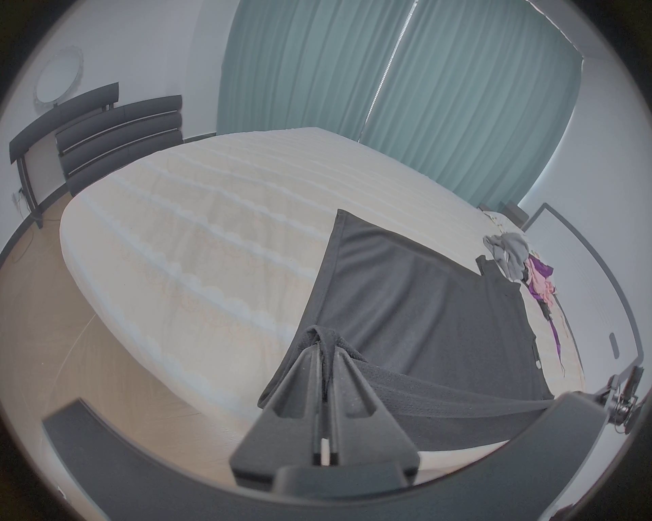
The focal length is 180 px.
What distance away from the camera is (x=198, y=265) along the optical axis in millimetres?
169

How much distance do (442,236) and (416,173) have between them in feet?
2.78

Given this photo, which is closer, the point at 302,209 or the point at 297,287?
the point at 297,287

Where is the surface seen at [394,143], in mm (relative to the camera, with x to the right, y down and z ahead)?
(598, -1020, 1300)

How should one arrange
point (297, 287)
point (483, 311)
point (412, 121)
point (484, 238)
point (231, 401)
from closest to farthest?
point (231, 401) → point (297, 287) → point (483, 311) → point (484, 238) → point (412, 121)

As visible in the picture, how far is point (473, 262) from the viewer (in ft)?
1.30

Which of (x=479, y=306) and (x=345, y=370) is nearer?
(x=345, y=370)

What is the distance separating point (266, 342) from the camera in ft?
0.47

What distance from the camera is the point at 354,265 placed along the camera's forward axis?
240 mm

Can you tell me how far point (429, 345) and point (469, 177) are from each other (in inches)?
71.88

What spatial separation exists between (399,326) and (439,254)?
0.750ft

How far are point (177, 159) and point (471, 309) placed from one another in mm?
691

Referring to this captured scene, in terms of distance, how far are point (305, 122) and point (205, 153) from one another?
1460 millimetres

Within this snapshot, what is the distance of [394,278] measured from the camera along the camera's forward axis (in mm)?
246

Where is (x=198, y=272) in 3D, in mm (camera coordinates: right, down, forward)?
(-136, 13, 163)

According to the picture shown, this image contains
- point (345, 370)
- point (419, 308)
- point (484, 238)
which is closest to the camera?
point (345, 370)

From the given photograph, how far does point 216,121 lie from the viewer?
5.071ft

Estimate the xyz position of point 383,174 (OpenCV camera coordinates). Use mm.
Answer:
(228, -340, 639)

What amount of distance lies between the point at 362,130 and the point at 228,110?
152.3 cm

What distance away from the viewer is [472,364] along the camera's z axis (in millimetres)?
175

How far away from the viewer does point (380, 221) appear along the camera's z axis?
356 millimetres

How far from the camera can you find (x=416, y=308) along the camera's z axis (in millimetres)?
219
